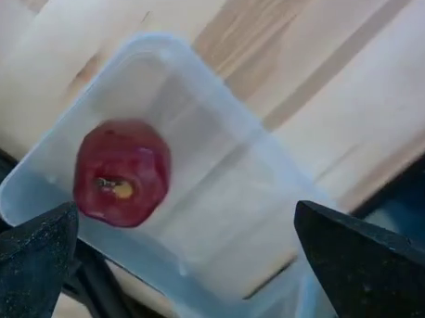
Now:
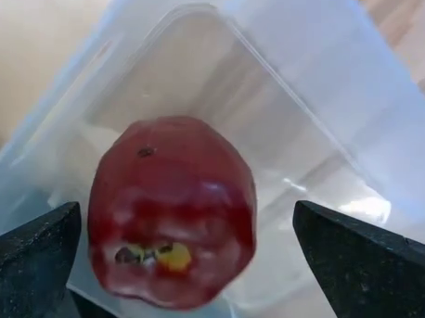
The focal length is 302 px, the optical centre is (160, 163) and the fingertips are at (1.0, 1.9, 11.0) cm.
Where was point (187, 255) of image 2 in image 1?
[130, 190]
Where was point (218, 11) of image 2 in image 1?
[158, 58]
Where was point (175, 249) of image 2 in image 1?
[124, 185]
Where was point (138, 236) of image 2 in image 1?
[104, 174]
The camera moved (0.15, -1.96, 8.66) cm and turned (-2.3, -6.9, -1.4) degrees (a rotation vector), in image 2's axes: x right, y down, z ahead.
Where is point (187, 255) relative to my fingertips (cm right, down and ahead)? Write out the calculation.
Match in image 1: (130, 190)
Lens distortion: small
Corrected for the turn = (130, 190) rotated by (2.3, 6.9, 1.4) degrees = (166, 177)
Shift in y = 177 - 255 = -78 px
Pixels from centre = 177 - 163 = 14 px
Depth = (focal length * move down - pixels from centre * move ahead) / shift = (302 * (-1.96) - 14 * 8.66) / (-78) = (-591.92 - 121.24) / (-78) = -713.16 / (-78) = 9.1 cm
Right of the camera = (x - centre x) * depth / focal length = (187 - 160) * 9.1 / 302 = 0.8 cm
Down from the camera = (y - centre y) * depth / focal length = (255 - 163) * 9.1 / 302 = 2.8 cm
From the fingertips = (right, down, depth) - fingertips = (0.8, 2.8, 9.1) - (1.0, 1.9, 11.0) = (-0.2, 0.9, -1.9) cm
Would closing now pinch that exact spot? yes
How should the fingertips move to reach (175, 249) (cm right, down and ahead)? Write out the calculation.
Match in image 1: (124, 185)
Lens distortion: small
Corrected for the turn = (124, 185) rotated by (2.3, 6.9, 1.4) degrees = (160, 172)
Shift in y = 172 - 249 = -77 px
Pixels from centre = 172 - 163 = 9 px
Depth = (focal length * move down - pixels from centre * move ahead) / shift = (302 * (-1.96) - 9 * 8.66) / (-77) = (-591.92 - 77.94) / (-77) = -669.86 / (-77) = 8.7 cm
Right of the camera = (x - centre x) * depth / focal length = (175 - 160) * 8.7 / 302 = 0.4 cm
Down from the camera = (y - centre y) * depth / focal length = (249 - 163) * 8.7 / 302 = 2.5 cm
From the fingertips = (right, down, depth) - fingertips = (0.4, 2.5, 8.7) - (1.0, 1.9, 11.0) = (-0.6, 0.6, -2.3) cm
Would closing now pinch that exact spot? yes
